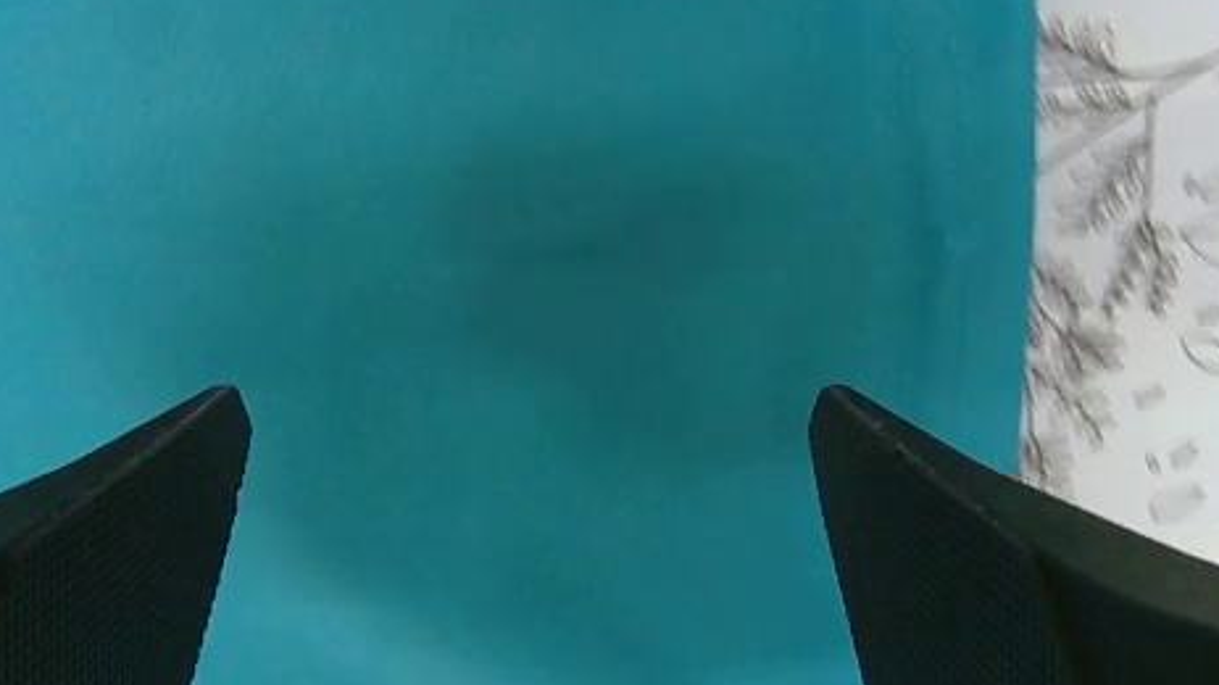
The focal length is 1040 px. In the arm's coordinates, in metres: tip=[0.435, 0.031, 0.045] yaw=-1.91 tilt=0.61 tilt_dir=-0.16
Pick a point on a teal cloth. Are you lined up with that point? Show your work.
Teal cloth: pixel (530, 146)
Spot straight below the gripper: (551, 336)
Offset right in the image ≈ -0.003 m
Offset up in the image ≈ 0.033 m
Image right, in the arm's axes = (cos(yaw), sin(yaw)) = (cos(-1.91), sin(-1.91)) = (-0.333, -0.943)
Image up, in the arm's axes = (-sin(yaw), cos(yaw)) = (0.943, -0.333)
Move = offset right × image right + offset up × image up = -0.003 × (-0.333, -0.943) + 0.033 × (0.943, -0.333) = (0.032, -0.008) m
Goal = tip + move = (0.435, 0.031) + (0.032, -0.008) = (0.467, 0.023) m
Distance to move = √(0.032² + (-0.008)²) = 0.033 m
Lined up (within 0.02 m)? 0.033 ≥ 0.02, so no
